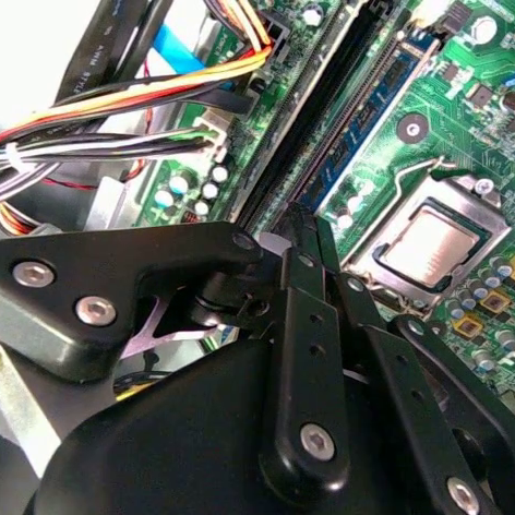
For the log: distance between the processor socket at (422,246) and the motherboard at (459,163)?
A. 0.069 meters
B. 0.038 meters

B.

